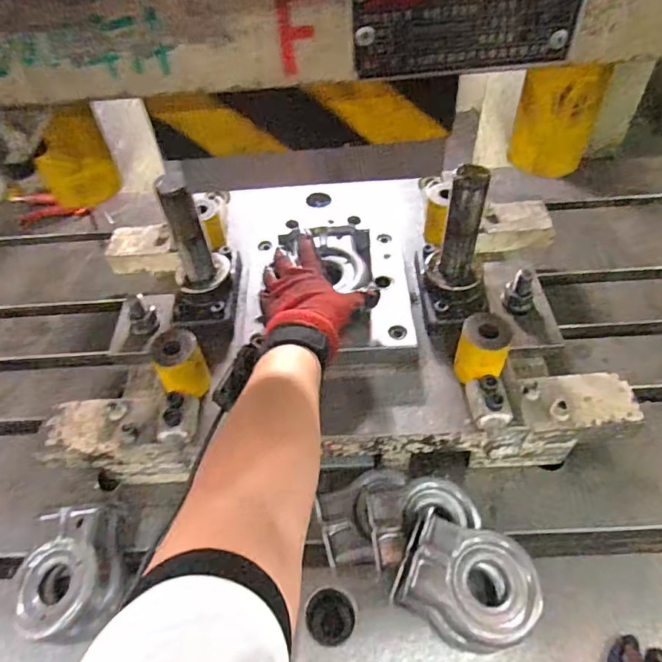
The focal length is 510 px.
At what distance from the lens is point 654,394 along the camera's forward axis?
72.0cm

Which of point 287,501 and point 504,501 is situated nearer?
point 287,501

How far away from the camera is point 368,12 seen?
0.218 meters

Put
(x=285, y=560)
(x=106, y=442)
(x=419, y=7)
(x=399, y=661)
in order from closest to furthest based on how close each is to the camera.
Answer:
1. (x=419, y=7)
2. (x=285, y=560)
3. (x=399, y=661)
4. (x=106, y=442)

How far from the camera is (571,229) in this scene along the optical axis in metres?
0.887

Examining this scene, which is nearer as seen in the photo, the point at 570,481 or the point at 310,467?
the point at 310,467

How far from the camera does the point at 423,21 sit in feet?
0.724

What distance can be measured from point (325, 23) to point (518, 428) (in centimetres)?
43.9

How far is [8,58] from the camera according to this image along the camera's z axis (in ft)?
0.745

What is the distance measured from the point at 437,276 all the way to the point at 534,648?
396mm

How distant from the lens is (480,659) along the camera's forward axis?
501 millimetres

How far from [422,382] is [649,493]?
298mm

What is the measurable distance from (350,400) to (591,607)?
12.31 inches

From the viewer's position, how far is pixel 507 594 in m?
0.490

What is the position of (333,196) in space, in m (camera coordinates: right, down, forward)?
(0.004, -0.254, 0.947)

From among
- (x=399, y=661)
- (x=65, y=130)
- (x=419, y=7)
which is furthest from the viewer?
(x=399, y=661)

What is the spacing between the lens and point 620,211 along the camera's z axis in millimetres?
906

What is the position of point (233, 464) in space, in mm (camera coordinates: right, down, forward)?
(-58, 79, 302)

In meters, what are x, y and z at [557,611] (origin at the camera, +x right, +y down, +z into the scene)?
(0.227, 0.282, 0.518)

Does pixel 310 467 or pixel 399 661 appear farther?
pixel 399 661

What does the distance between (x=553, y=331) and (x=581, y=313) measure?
17.3cm

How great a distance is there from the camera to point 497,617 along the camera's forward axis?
1.546 ft

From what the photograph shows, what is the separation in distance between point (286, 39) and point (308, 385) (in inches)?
9.53
